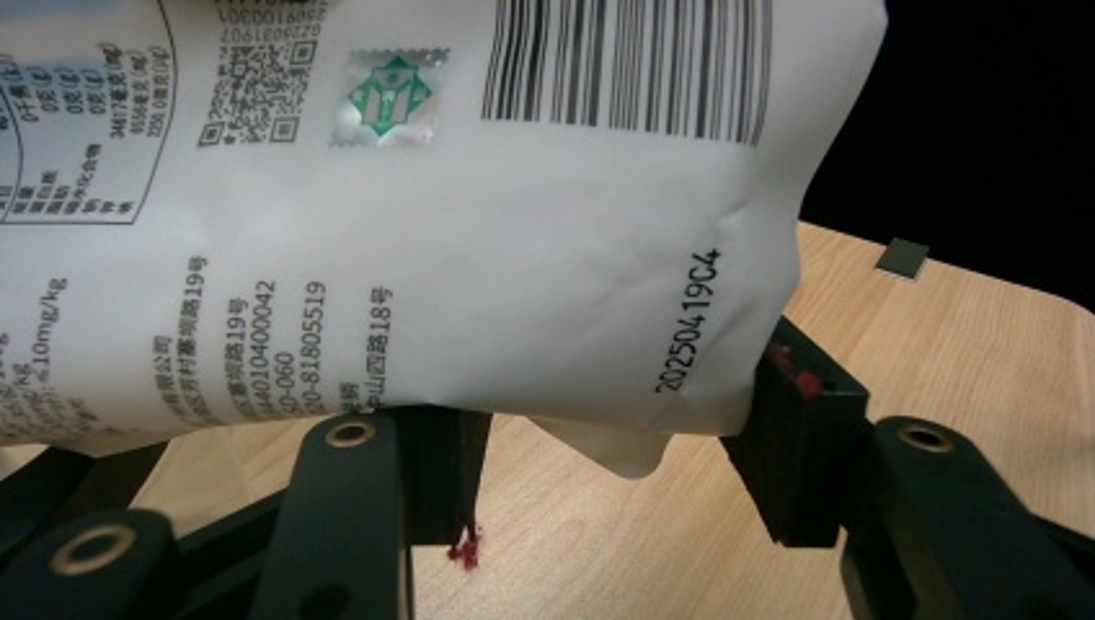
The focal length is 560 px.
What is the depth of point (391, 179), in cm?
5.9
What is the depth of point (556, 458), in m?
0.202
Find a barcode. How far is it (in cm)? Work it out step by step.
Pixel: (636, 65)
Endpoints: (491, 56), (767, 72)
Apparent size = √((767 - 491)² + (72 - 56)²) = 276 px
Physical size ≈ 2.9 cm
Depth = focal length · physical size / apparent size = 560 · 2.9 / 276 = 5.9 cm
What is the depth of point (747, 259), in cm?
6.2
